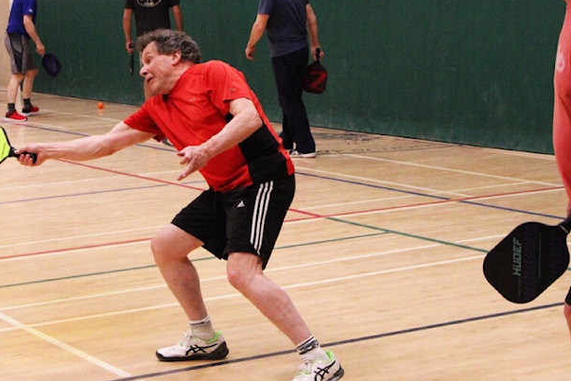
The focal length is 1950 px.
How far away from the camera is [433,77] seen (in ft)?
63.2

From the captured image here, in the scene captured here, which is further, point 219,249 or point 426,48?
point 426,48

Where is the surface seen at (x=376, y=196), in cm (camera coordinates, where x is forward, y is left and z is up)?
(1452, -68, -4)

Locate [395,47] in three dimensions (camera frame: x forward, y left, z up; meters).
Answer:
(19.94, -1.12, 1.46)

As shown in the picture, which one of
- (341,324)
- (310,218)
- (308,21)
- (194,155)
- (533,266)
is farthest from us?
(308,21)

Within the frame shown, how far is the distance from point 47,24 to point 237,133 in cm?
2456

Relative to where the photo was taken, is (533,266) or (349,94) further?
(349,94)

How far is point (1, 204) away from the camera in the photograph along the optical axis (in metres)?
14.8

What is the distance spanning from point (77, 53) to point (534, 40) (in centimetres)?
1369

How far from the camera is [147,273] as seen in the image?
1081 centimetres

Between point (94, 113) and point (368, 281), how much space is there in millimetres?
16245

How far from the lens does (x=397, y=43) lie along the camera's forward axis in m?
19.9

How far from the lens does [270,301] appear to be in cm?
735

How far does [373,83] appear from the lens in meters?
20.5

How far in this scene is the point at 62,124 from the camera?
78.2 feet

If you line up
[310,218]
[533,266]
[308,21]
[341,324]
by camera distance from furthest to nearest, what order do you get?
[308,21] > [310,218] > [341,324] > [533,266]

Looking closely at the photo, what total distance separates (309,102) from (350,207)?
830cm

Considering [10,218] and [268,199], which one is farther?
[10,218]

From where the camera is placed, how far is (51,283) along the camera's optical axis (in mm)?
10552

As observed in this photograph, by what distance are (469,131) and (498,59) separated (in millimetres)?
973

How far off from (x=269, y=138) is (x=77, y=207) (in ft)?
22.6

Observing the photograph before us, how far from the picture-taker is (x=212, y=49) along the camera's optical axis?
81.3ft

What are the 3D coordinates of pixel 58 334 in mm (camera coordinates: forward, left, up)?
(8909, 1038, -656)
